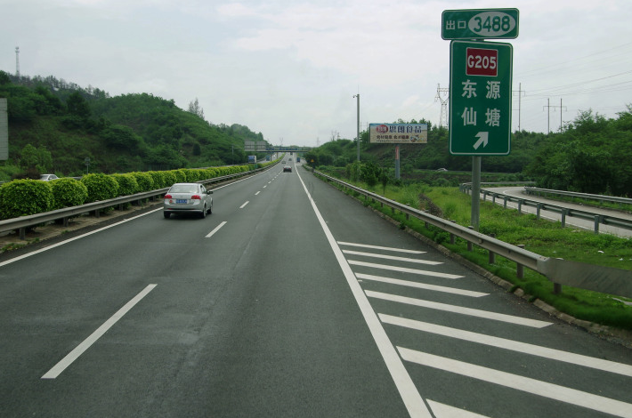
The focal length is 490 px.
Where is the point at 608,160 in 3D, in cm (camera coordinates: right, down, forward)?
(2391, -397, 4003)

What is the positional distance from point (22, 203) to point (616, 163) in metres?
42.1

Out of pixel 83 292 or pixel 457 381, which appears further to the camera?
pixel 83 292

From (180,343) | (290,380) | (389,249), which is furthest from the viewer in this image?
(389,249)

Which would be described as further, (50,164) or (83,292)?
(50,164)

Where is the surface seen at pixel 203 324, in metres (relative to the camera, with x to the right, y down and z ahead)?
(-1.45, 1.49, 6.33)

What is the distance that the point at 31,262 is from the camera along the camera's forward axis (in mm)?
9997

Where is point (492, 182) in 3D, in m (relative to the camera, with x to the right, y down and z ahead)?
(22.48, -3.35, 62.23)

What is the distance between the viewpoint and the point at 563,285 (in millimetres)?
8059

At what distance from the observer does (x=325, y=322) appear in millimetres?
6487

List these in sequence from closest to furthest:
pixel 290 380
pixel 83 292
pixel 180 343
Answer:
pixel 290 380 → pixel 180 343 → pixel 83 292

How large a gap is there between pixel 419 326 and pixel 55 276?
6547 millimetres

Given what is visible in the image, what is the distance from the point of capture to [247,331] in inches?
238

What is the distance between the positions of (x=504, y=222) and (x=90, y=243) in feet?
49.0

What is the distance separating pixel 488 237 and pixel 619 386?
17.5ft

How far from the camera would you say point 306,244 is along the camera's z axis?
1310 centimetres

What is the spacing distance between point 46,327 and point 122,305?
117cm

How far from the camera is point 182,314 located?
675cm

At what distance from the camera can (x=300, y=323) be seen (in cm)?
641

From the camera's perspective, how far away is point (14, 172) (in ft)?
183

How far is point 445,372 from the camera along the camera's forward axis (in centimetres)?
494

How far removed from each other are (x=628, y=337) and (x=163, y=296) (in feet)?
21.1

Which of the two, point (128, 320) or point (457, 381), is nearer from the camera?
point (457, 381)
